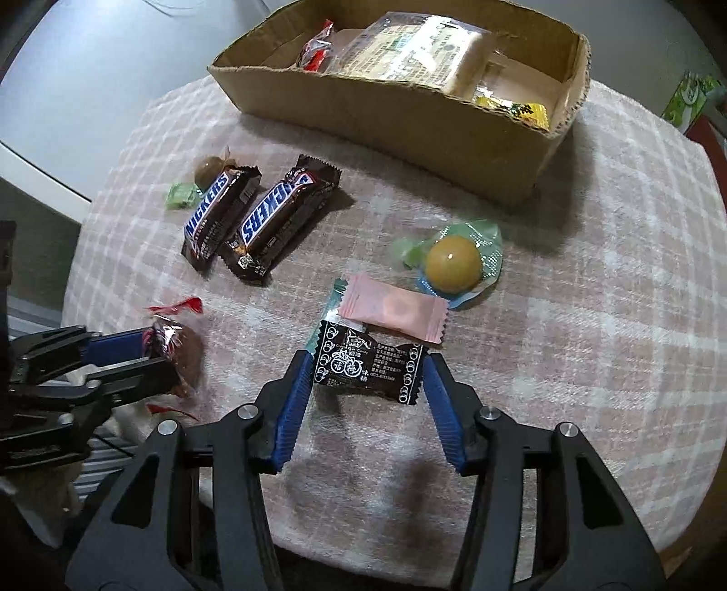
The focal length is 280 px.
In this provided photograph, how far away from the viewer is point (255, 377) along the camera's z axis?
0.458 feet

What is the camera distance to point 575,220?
12.5cm

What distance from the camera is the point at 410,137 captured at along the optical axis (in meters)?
0.126

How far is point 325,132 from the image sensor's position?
0.571 ft

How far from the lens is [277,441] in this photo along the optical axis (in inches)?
2.64

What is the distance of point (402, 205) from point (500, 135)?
0.230 feet

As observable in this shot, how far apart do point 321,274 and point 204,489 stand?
0.164 meters

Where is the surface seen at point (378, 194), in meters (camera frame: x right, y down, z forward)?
(0.008, -0.053, 0.154)

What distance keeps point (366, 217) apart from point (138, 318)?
0.648 feet

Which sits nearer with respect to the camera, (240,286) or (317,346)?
(317,346)

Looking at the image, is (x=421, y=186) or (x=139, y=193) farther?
(x=139, y=193)

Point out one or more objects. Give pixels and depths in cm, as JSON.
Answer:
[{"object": "yellow jelly cup", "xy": [455, 266], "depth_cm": 12.0}, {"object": "pink packet", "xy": [395, 314], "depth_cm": 12.5}, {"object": "cardboard box", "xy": [400, 114], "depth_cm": 11.1}, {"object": "black printed candy packet", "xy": [370, 368], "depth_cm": 11.9}]

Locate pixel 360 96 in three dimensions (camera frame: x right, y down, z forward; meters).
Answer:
(-0.002, -0.091, 0.112)

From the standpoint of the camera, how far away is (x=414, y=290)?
0.136 meters

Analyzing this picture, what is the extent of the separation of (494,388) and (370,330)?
0.066 metres

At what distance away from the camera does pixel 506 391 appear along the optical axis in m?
0.112

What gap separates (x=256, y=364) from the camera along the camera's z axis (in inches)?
5.56

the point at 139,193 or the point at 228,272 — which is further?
the point at 139,193
